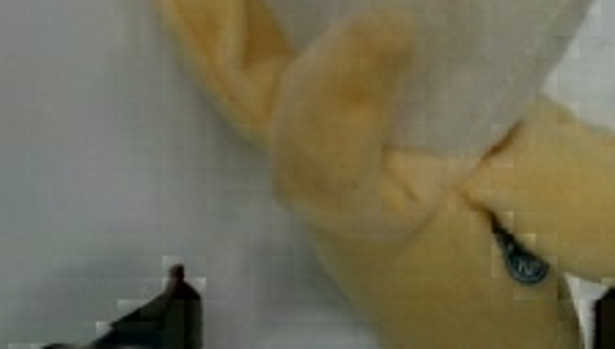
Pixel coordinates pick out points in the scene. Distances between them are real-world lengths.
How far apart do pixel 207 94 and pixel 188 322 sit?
51 mm

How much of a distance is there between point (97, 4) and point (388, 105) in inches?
2.66

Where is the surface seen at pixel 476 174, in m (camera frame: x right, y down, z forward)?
(0.029, 0.000, 0.148)

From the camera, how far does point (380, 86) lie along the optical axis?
0.141 metres

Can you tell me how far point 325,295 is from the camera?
17.7cm

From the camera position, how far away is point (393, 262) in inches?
5.97

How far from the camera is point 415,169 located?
0.478 ft

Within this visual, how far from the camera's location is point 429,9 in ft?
0.456

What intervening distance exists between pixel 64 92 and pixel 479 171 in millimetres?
83

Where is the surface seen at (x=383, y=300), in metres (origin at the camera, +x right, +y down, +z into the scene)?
(0.014, 0.023, 0.157)

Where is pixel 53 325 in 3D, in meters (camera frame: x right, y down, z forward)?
(-0.051, 0.030, 0.167)

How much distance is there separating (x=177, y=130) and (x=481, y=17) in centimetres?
6.6

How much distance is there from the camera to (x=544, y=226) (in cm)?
14.8

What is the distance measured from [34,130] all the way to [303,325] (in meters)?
0.068

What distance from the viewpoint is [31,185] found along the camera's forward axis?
0.168 metres

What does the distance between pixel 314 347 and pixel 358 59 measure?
67mm

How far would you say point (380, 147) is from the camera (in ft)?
0.471

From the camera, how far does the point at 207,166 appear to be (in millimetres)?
172
